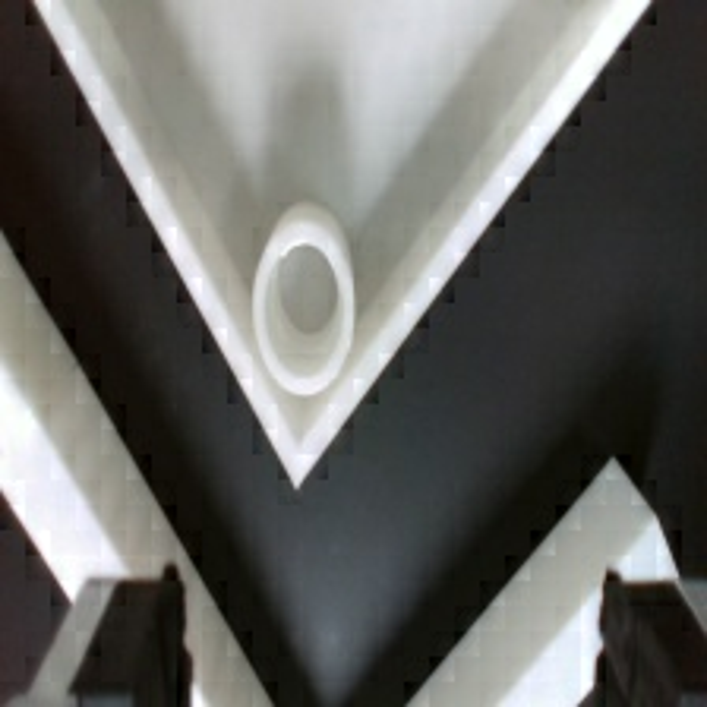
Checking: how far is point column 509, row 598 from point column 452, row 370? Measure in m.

They're about 0.057 m apart.

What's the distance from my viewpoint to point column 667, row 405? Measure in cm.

About 20.0 cm.

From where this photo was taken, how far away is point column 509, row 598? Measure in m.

The depth is 0.201 m.

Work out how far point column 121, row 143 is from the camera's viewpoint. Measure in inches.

About 5.8 in.

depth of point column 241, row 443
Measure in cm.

I'd estimate 19.2 cm.

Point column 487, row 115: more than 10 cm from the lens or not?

Yes.

